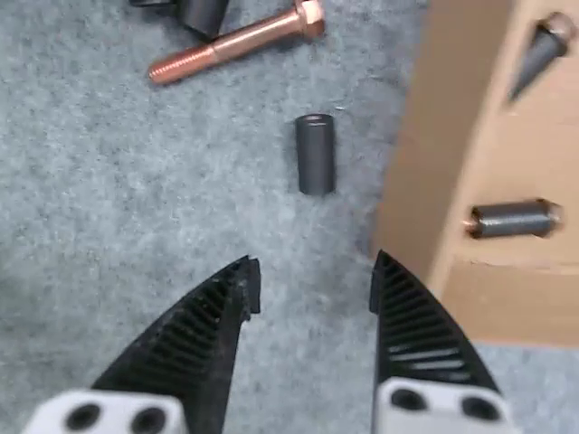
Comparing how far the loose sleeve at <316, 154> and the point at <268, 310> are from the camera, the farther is the point at <268, 310>.
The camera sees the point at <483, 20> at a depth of thirteen centimetres.
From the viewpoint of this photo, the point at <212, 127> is nineteen centimetres away.
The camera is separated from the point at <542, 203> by twenty-one centimetres.
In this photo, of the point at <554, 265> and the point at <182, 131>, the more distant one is the point at <554, 265>.
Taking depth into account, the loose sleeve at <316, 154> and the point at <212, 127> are five centimetres apart.
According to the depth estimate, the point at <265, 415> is twenty-eight centimetres from the camera.
